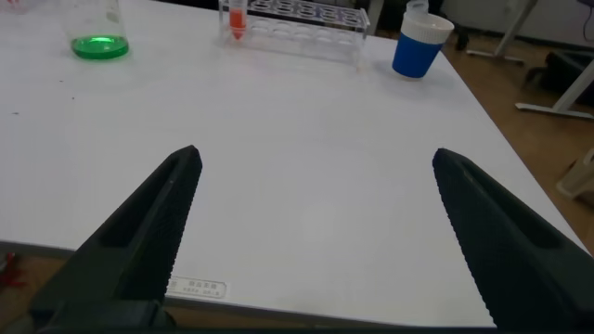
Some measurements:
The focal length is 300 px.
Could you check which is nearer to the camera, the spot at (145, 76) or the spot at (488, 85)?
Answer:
spot at (145, 76)
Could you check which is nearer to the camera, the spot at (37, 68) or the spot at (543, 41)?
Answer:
spot at (37, 68)
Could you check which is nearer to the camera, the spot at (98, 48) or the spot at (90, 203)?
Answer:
spot at (90, 203)
